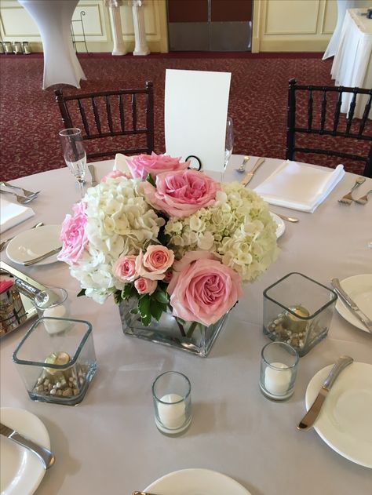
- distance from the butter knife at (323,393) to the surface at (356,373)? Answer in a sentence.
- The actual distance between the butter knife at (323,393) and the surface at (356,373) is close to 6.6 cm.
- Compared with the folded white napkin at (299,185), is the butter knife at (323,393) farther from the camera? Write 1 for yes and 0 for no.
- 0
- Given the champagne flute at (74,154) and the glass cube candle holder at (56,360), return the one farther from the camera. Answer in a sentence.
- In terms of distance to the camera, between the champagne flute at (74,154) and the glass cube candle holder at (56,360) the larger belongs to the champagne flute.
